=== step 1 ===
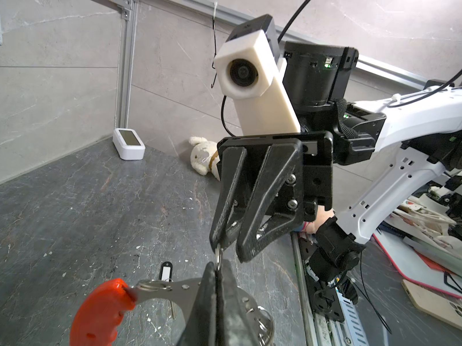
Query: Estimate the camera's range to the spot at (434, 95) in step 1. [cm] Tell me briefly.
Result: Somewhere near 32.4 centimetres.
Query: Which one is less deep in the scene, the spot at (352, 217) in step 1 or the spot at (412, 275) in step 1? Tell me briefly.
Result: The nearer one is the spot at (352, 217) in step 1.
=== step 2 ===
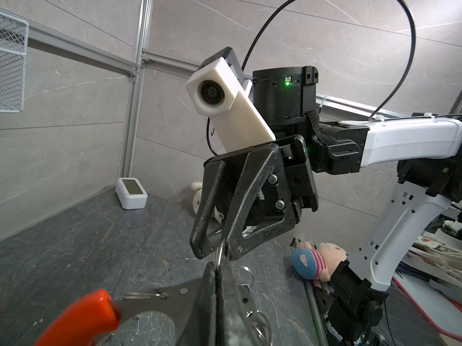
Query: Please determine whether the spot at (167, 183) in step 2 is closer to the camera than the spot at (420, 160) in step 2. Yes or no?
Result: no
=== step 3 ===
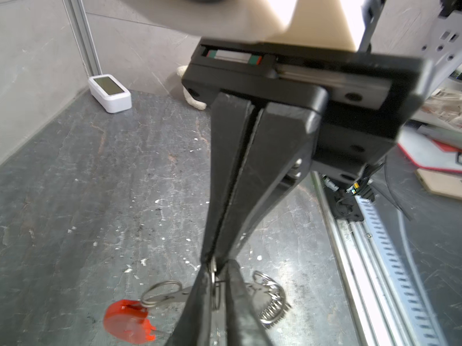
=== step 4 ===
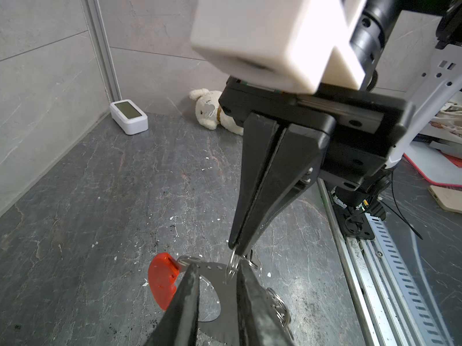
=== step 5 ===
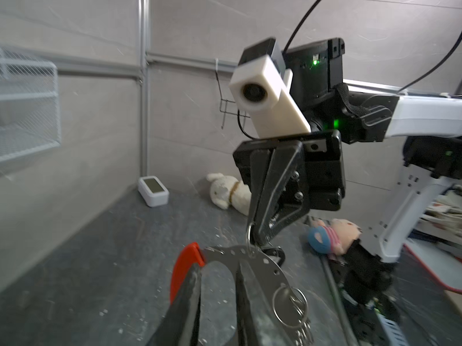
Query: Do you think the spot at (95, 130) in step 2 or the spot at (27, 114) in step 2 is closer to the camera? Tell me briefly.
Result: I'd say the spot at (27, 114) in step 2.
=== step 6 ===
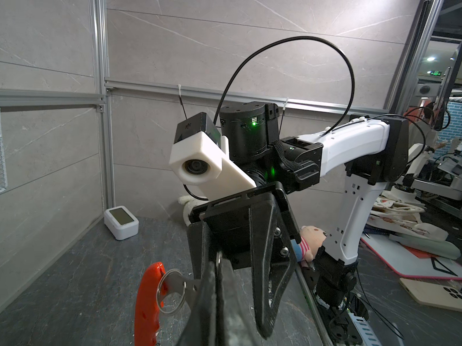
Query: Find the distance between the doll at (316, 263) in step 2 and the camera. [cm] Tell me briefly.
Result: It's about 57.1 centimetres away.
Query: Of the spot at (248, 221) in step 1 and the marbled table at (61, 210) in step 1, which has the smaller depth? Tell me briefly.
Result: It's the spot at (248, 221) in step 1.
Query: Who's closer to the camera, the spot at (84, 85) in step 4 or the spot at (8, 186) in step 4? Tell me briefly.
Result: The spot at (8, 186) in step 4 is closer.
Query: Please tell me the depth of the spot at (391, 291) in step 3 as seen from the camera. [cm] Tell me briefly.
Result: Roughly 37.7 centimetres from the viewpoint.
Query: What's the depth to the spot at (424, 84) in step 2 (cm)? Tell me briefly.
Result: That's 59.6 centimetres.
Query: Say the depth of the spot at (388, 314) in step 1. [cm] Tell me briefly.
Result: About 50.4 centimetres from the camera.
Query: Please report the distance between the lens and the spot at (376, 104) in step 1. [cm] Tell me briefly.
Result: I'd say 30.2 centimetres.
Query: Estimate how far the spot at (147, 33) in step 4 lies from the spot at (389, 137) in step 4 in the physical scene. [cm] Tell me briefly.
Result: It comes to 69.8 centimetres.
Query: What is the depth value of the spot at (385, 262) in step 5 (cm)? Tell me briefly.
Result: It's about 44.4 centimetres away.
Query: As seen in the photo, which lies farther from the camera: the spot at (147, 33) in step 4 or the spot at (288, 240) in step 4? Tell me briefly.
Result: The spot at (147, 33) in step 4, I'd say.
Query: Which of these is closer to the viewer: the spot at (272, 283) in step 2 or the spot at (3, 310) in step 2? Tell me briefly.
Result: Looks like the spot at (3, 310) in step 2.
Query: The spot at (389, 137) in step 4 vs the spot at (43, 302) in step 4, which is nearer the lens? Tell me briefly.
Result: That would be the spot at (389, 137) in step 4.
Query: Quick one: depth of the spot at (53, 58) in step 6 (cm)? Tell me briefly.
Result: 46.3 centimetres from the camera.
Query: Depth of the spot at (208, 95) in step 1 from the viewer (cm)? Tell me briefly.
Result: It's roughly 68.5 centimetres from the lens.
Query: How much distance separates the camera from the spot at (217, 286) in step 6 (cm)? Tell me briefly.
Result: About 8.0 centimetres.
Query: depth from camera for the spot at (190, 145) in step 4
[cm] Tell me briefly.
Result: The depth is 60.2 centimetres.
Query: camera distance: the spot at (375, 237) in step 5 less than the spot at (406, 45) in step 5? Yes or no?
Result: yes
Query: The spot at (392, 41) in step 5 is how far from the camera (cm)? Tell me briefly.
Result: Maybe 57.8 centimetres.
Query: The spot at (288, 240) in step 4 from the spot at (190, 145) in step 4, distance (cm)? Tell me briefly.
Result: roughly 37.4 centimetres
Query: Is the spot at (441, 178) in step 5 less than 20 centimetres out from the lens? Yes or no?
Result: no
